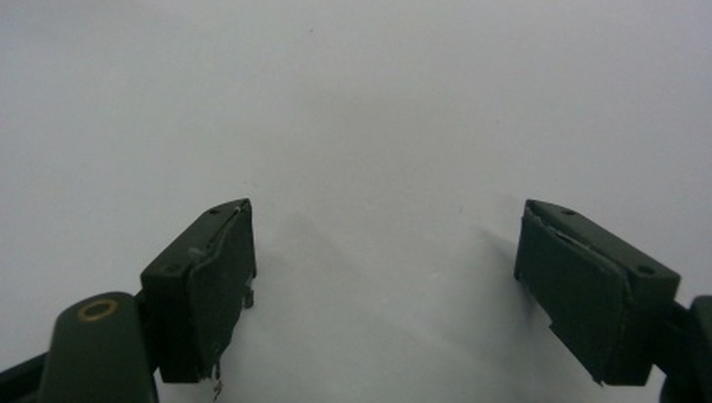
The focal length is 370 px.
1. Of the spot at pixel (76, 71) and the spot at pixel (185, 309), which sits deeper in the scene?
the spot at pixel (76, 71)
2. i need the depth for the spot at pixel (101, 244)
4 inches
3. Which is closest to the camera between the spot at pixel (610, 108) and the spot at pixel (380, 185)?
the spot at pixel (380, 185)
4. Between the spot at pixel (224, 304) and the spot at pixel (472, 343), which is further from where the shot was taken?
the spot at pixel (472, 343)
5. Work out how far the spot at pixel (185, 309) is from the spot at pixel (610, 108).
7 inches
